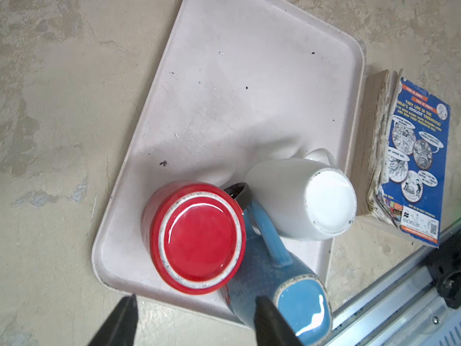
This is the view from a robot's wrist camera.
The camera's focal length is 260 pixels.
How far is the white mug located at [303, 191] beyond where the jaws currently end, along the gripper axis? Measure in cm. around 11.2 centimetres
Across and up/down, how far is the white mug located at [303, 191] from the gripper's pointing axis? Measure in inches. right by 3.7 inches; down by 1.8 inches
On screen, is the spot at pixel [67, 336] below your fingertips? yes
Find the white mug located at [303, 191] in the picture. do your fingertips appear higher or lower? lower
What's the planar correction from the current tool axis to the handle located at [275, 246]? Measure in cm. right by 7.1 centimetres; down by 8.9 centimetres
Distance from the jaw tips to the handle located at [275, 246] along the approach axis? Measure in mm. around 96 millimetres
